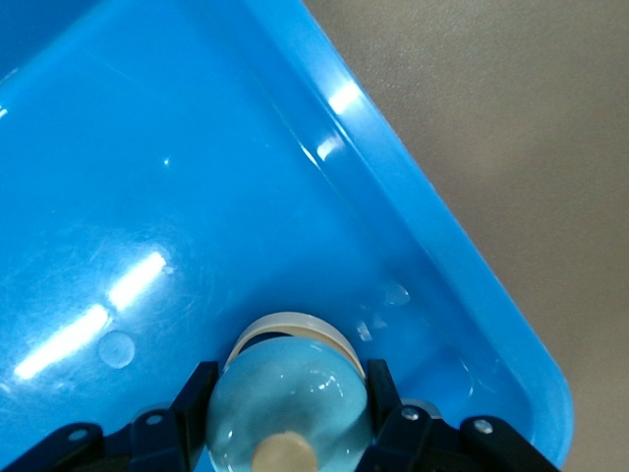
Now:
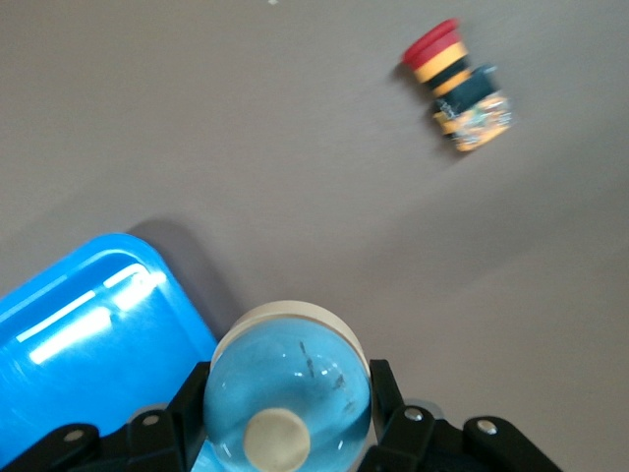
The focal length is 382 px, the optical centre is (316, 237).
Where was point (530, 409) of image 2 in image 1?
out of view
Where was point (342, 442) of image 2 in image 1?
moved
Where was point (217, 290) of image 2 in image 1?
[326, 18]
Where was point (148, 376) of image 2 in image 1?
[201, 205]
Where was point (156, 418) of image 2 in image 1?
on the gripper
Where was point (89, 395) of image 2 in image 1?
[88, 258]
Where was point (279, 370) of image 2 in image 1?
moved
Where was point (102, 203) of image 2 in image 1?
out of view
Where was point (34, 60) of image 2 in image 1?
out of view
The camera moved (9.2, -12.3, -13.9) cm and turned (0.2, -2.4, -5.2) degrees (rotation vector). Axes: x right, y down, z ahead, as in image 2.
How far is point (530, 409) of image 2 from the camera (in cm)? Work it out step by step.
Same point in image 1: out of view, so can't triangulate
Depth by eye ≈ 28.5 cm
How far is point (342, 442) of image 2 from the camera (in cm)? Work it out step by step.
Same point in image 1: it moved, so can't triangulate
Depth by eye ≈ 11.9 cm
